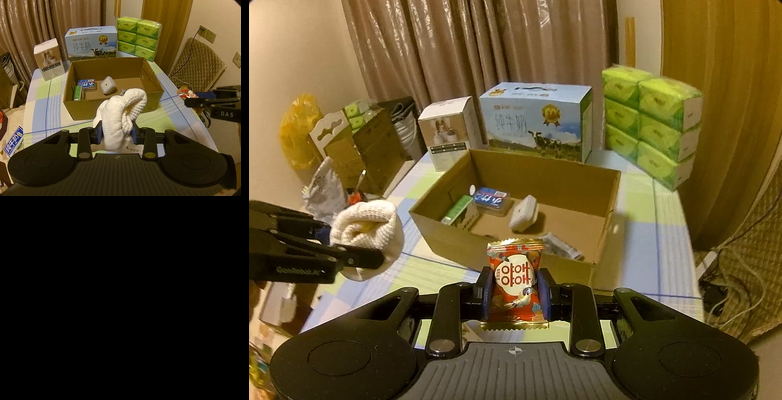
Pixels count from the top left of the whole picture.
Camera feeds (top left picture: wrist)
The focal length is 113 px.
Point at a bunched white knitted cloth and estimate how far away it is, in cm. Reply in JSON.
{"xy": [120, 115], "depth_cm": 12.3}
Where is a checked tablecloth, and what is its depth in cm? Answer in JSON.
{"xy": [40, 105], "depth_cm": 43.5}
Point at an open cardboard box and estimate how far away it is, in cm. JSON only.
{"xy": [152, 78], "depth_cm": 43.3}
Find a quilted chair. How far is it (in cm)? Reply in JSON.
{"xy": [195, 63], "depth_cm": 73.8}
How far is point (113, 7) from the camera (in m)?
0.85
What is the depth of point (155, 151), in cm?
6.4
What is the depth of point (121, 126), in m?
0.12
